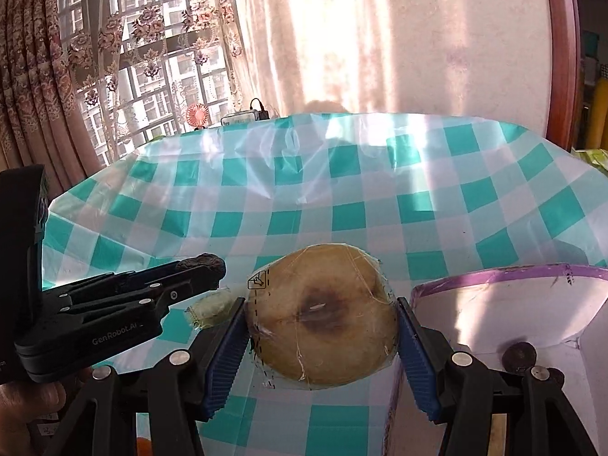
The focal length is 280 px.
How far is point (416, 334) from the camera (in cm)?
8.9
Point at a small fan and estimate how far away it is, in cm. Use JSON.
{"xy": [196, 113], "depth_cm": 84.2}
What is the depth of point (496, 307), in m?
0.22
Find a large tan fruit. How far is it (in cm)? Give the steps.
Pixel: (323, 325)
Opposite edges: (253, 345), (385, 291)
Size in pixels = sqrt((385 - 253)^2 + (345 - 291)^2) = 143 px
True size ≈ 5.7 cm
Distance from the camera = focal length * true size / size in pixels = 280 * 5.7 / 143 = 11.2 cm
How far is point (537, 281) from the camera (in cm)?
19.6
